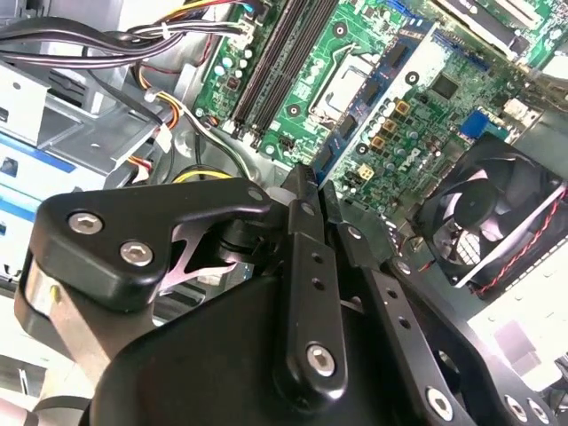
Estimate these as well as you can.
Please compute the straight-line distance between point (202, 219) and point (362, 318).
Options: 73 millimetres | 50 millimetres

50 millimetres

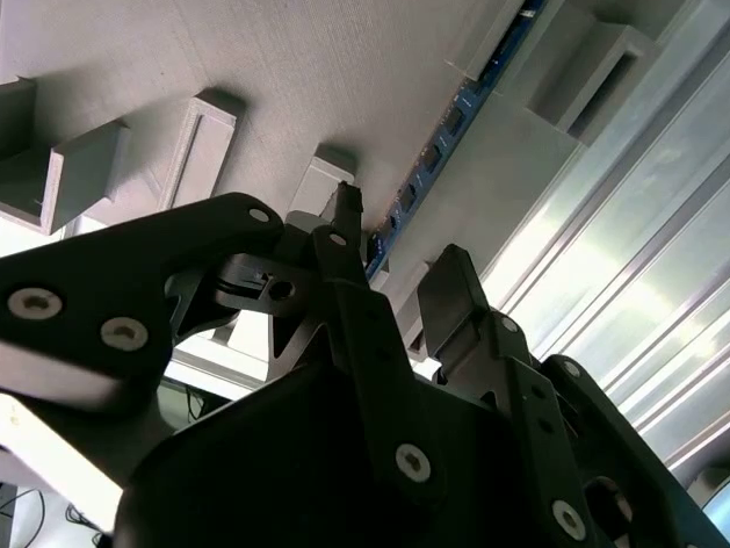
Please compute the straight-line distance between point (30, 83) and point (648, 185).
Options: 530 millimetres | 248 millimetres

248 millimetres

